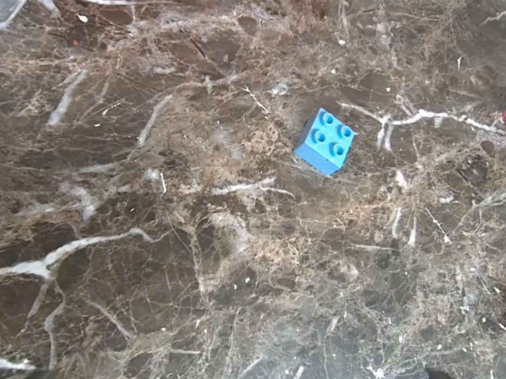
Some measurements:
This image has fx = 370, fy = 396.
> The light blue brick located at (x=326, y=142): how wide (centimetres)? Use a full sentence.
The width across the light blue brick located at (x=326, y=142) works out to 3.7 centimetres.
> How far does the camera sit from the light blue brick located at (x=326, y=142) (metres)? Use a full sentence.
The light blue brick located at (x=326, y=142) sits 0.262 metres from the camera.
